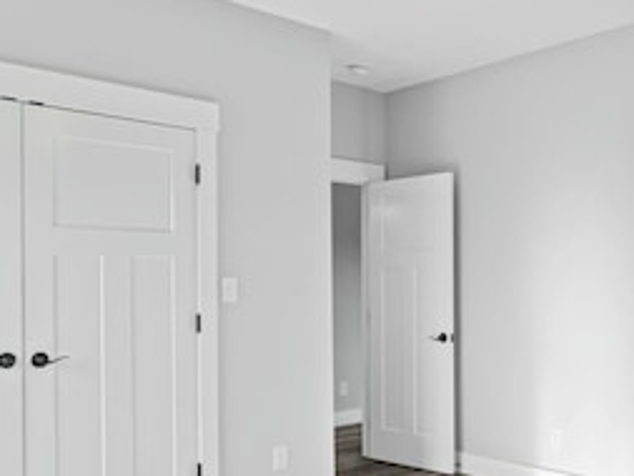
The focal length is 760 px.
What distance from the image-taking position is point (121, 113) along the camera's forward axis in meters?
3.88

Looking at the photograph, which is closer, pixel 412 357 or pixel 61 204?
pixel 61 204

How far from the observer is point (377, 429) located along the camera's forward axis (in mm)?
5598

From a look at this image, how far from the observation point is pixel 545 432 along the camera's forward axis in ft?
14.8

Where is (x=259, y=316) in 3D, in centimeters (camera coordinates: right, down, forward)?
(-28, 43, 425)

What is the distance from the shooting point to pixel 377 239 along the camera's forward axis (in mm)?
5624

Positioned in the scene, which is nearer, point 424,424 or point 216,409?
point 216,409

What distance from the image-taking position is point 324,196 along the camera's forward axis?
14.9 ft

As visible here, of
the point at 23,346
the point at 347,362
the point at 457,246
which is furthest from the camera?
the point at 347,362

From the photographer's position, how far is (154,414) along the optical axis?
3.91m

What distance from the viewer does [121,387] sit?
12.6 ft

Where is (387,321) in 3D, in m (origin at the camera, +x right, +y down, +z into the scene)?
(0.53, 0.61, 5.52)

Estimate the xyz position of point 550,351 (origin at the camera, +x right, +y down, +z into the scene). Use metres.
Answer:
(1.44, 0.71, 4.50)

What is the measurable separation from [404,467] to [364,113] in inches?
102

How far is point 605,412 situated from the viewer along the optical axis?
13.6 feet

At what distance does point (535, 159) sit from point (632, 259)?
3.13 ft

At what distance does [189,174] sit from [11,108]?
800mm

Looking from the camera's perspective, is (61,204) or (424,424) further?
(424,424)

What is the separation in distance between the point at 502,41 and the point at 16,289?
2.88 meters

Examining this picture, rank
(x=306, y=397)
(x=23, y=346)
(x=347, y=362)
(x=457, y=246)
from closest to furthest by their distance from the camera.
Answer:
(x=23, y=346)
(x=306, y=397)
(x=457, y=246)
(x=347, y=362)

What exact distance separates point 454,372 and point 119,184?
8.10 ft

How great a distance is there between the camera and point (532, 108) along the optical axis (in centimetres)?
467

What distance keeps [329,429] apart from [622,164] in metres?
2.28
